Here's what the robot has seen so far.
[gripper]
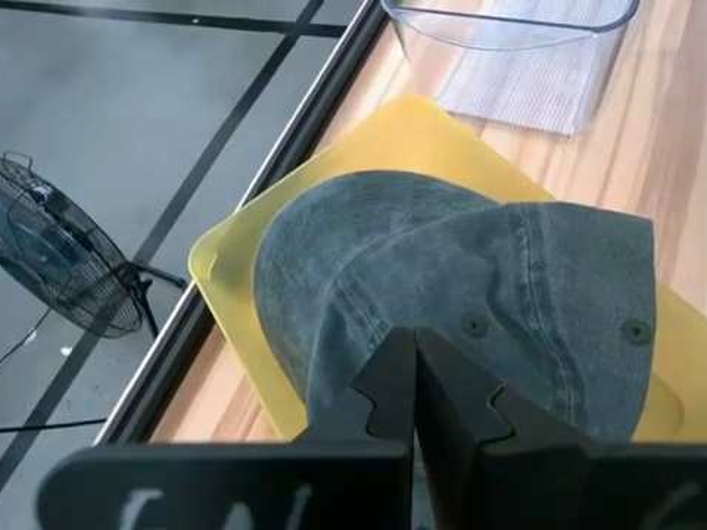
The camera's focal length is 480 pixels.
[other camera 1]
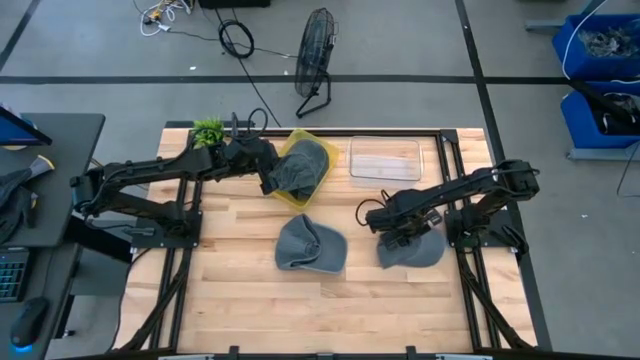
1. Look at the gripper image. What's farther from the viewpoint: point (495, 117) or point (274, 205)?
point (495, 117)
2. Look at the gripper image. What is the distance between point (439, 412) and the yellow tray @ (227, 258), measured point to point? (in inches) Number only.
9.8
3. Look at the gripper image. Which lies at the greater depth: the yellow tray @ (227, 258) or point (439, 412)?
yellow tray @ (227, 258)
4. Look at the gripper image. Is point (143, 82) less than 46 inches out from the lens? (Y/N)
N
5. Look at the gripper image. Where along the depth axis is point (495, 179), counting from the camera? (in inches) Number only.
11.5
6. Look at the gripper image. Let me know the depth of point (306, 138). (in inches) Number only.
15.9
